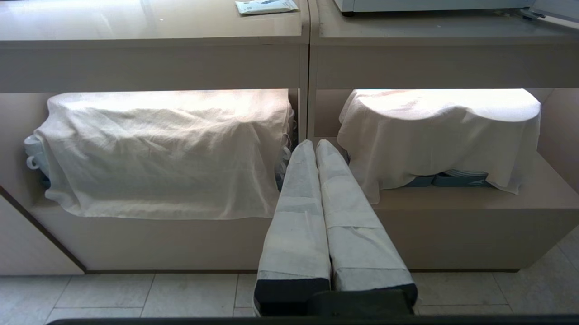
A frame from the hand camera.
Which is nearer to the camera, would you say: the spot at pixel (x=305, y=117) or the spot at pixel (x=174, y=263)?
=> the spot at pixel (x=305, y=117)
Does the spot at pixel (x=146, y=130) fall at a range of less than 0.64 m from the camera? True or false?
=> false
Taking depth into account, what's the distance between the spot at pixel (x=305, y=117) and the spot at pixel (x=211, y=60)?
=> Approximately 0.22 m.
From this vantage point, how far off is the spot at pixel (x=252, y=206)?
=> Looks like 0.86 m.
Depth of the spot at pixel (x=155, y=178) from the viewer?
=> 0.86 m from the camera.
